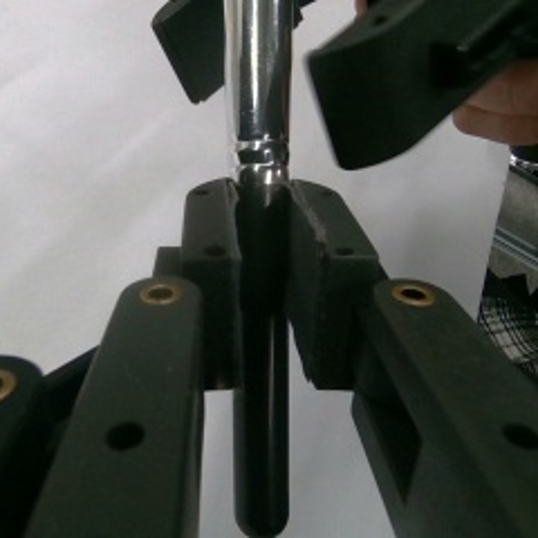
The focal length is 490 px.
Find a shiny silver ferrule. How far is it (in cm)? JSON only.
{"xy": [258, 126], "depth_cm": 9.3}
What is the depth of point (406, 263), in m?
0.25
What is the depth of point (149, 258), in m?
0.21
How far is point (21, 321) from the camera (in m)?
0.18
